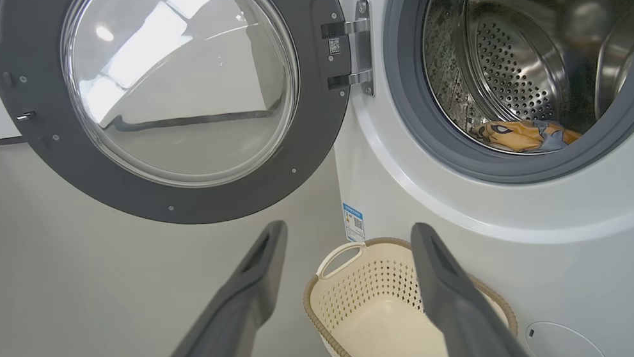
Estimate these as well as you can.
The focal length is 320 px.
Input: Depth of the point at 132,189 from the viewer?
Output: Around 46.0 cm.
Input: Distance between the point at 173,199 and the point at 556,217 please
Output: Around 51.1 cm.
Input: Has the point at 437,112 got more than 30 cm of space between it and the camera?
Output: Yep.
Input: quick q: the point at 368,233 farther from cam than the point at 575,208?
Output: Yep.
Input: What's the camera's distance to the point at 312,266?
Output: Around 71.0 cm.
Input: Give me the range from the camera to the point at 556,217.
Output: Around 34.1 cm.
Input: camera to the point at 173,199 distance pls
Output: Around 48.4 cm.
Input: how far is it the point at 368,233 to the point at 132,189
Output: Around 42.6 cm.
